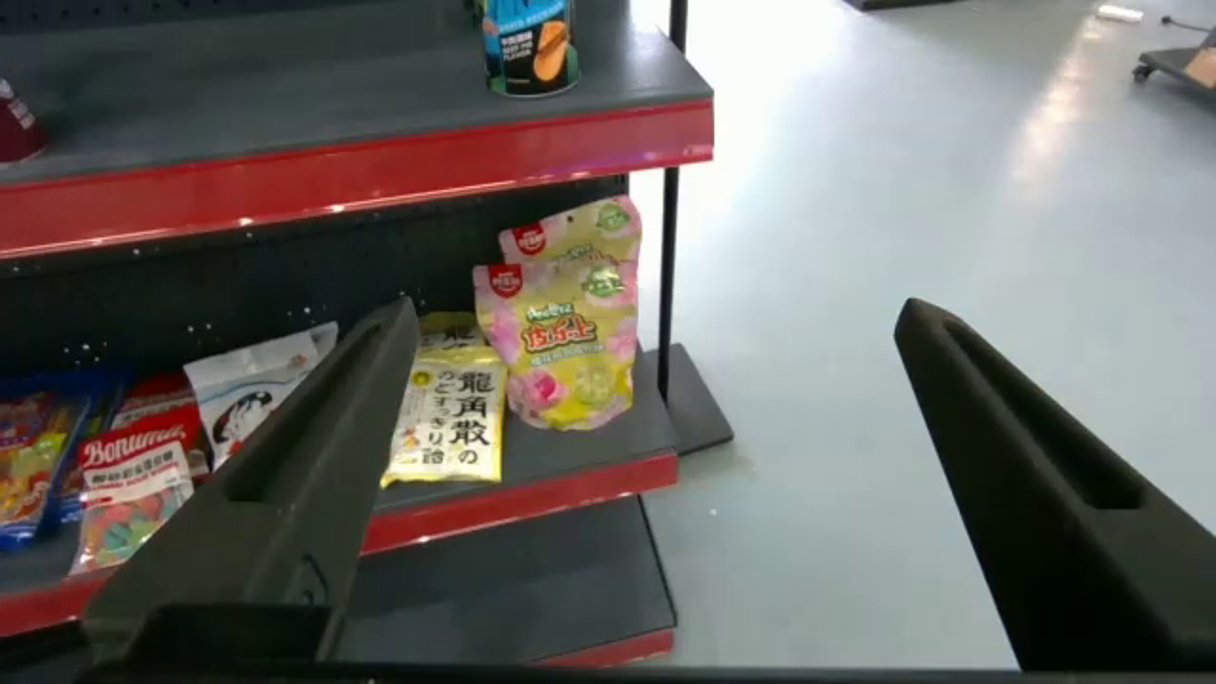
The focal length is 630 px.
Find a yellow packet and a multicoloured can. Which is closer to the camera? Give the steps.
Yellow packet: pixel (555, 306), depth ≈ 66.3 cm
Multicoloured can: pixel (517, 76), depth ≈ 40.6 cm
Comparison: 40.6 < 66.3
Closer to the camera: multicoloured can
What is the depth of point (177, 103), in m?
0.43
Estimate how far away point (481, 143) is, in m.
0.39
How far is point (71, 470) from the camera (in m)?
0.70
